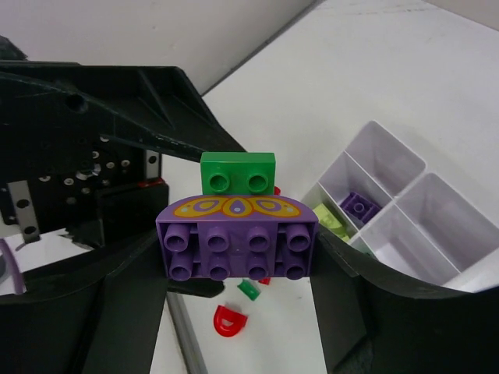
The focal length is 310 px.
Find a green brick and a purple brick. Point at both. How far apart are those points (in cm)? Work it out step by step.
Green brick: pixel (229, 173), depth ~ 12.9 cm
Purple brick: pixel (219, 238), depth ~ 12.3 cm
Offset in the image plane ~ 2.6 cm
Depth offset = 12.9 - 12.3 = 0.6 cm
Straight-line distance = sqrt(offset in the image plane**2 + depth offset**2) = sqrt(2.6**2 + 0.6**2) = 2.7 cm
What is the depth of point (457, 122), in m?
0.464
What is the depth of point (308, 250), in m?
0.127
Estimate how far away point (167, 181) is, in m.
0.692
